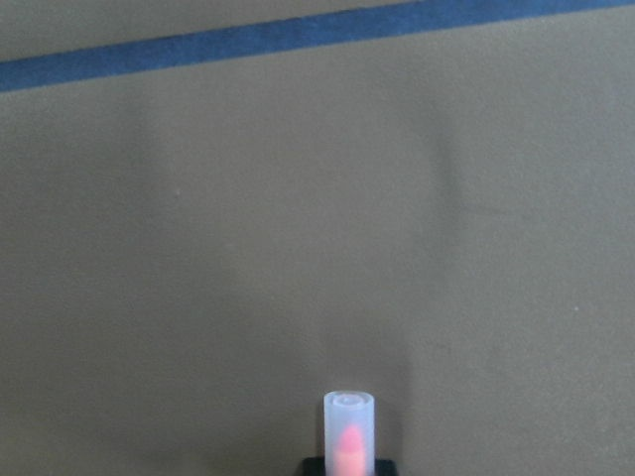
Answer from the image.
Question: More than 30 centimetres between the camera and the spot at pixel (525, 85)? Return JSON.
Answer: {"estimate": false}

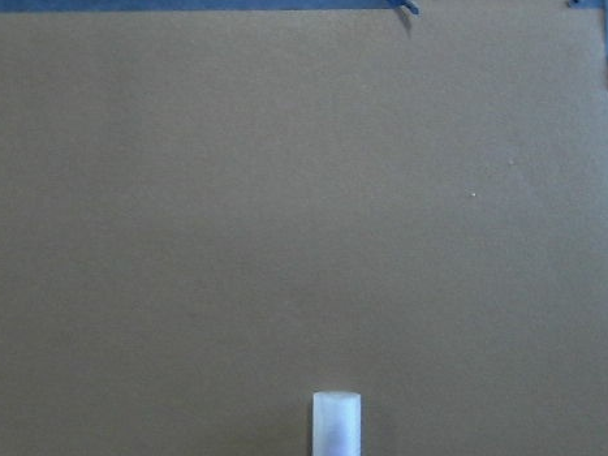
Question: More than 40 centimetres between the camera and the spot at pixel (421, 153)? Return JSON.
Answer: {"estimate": false}

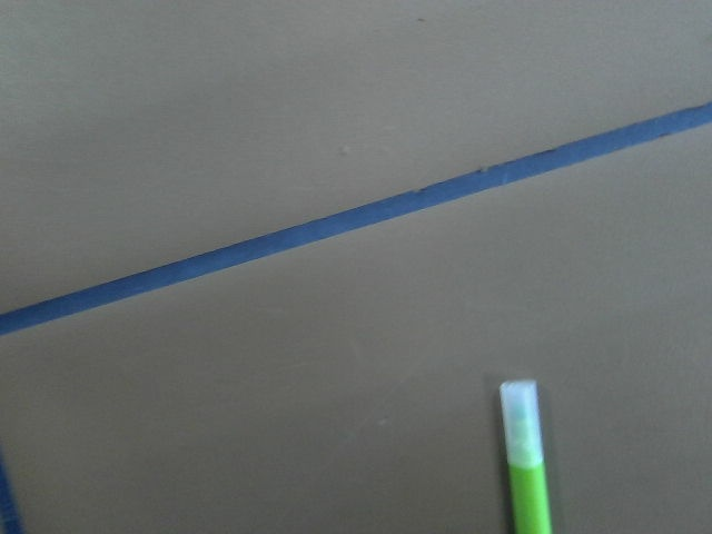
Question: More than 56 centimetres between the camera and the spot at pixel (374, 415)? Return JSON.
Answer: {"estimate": false}

